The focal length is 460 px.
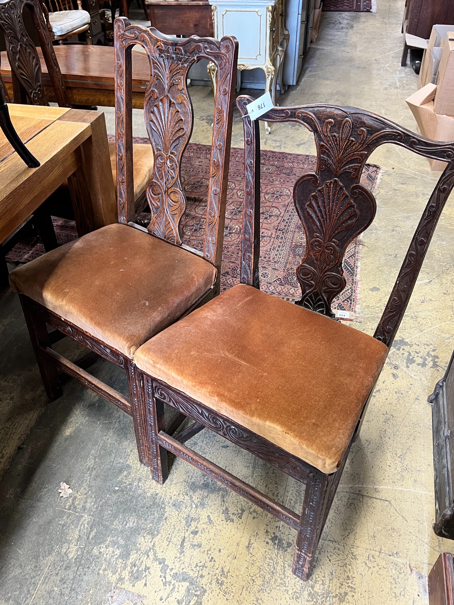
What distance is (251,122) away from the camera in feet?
3.47

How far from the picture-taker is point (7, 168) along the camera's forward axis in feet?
3.92

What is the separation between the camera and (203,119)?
11.2 ft

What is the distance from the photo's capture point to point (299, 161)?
2865 millimetres

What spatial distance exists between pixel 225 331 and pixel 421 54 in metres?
4.47

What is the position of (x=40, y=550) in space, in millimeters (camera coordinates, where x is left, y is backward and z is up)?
(497, -1216, -660)

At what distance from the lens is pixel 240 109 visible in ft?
3.46

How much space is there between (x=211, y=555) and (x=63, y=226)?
1.82 meters

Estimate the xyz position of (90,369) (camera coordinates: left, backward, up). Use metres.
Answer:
(0.51, -1.69, -0.25)

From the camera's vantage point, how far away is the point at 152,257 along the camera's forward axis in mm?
1339

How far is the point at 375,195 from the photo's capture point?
2.57m

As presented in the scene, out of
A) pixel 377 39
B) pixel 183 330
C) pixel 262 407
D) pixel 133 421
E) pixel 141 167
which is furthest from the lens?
pixel 377 39

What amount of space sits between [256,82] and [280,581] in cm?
374

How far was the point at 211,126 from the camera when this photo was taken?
338 centimetres

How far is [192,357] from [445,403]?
2.84 ft

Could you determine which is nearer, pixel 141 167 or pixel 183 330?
pixel 183 330

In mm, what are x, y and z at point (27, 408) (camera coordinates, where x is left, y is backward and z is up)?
(684, -1567, -363)

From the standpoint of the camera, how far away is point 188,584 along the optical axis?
115 centimetres

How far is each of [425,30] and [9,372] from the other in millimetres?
4317

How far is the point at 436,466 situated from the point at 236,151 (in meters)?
2.27

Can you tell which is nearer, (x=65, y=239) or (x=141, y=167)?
(x=141, y=167)

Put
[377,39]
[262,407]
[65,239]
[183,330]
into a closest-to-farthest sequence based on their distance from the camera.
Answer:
[262,407]
[183,330]
[65,239]
[377,39]

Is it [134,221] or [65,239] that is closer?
[134,221]
